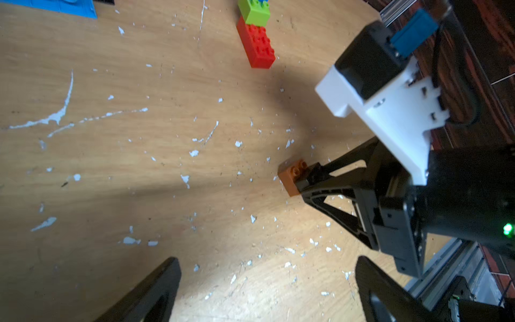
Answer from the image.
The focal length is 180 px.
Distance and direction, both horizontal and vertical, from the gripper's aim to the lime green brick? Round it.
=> The offset is 0.00 metres left and 0.14 metres up.
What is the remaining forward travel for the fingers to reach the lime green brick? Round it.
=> Roughly 0.23 metres.
